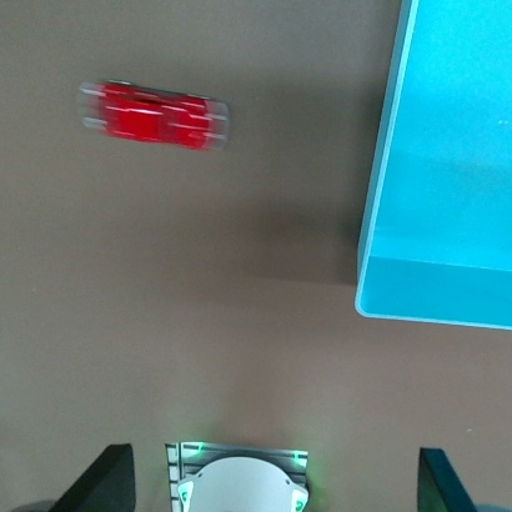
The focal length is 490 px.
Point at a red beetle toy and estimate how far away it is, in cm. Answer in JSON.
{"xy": [154, 115], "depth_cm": 41.6}
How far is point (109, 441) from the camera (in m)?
0.659
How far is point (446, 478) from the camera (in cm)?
12.7
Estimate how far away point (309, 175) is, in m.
0.466
